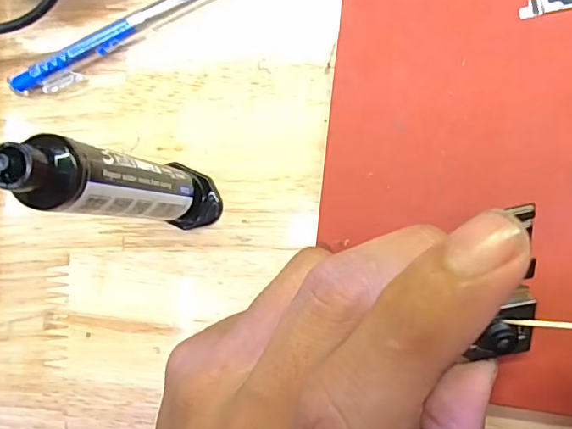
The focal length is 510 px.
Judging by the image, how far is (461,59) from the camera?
0.171m

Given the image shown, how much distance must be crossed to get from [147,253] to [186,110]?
5.7 cm

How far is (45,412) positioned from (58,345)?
0.026 metres

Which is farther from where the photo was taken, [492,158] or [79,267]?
[79,267]

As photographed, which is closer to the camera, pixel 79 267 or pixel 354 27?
pixel 354 27

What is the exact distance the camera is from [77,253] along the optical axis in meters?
0.209

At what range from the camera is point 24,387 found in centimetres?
21.2

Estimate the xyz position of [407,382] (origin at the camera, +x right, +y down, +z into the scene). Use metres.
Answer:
(0.020, 0.028, 0.084)

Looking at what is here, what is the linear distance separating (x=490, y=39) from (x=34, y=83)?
0.172 m

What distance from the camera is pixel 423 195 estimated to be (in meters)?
0.173

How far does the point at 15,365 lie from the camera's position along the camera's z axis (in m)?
0.214

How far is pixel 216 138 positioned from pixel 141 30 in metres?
0.052

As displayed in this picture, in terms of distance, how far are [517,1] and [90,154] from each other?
0.475 feet

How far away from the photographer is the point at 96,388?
205 mm

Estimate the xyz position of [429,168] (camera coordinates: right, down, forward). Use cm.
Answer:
(5.0, -1.6, 17.3)

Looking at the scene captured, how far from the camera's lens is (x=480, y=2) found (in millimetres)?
170

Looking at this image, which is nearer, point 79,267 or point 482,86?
point 482,86

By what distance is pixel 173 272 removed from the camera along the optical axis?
0.655 feet

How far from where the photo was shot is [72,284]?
0.209 m

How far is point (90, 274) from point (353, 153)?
0.113 m

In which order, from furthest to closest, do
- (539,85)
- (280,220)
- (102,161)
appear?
(280,220), (539,85), (102,161)

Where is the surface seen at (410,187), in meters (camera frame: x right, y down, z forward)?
(0.043, -0.009, 0.174)

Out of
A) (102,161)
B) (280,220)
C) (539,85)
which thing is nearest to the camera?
(102,161)
